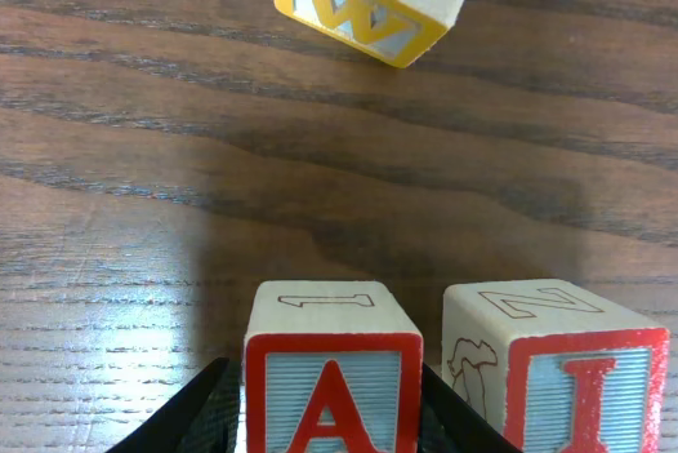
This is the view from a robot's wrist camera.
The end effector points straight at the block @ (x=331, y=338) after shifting 4 mm to the right and 26 mm up.
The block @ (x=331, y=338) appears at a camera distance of 69 mm.
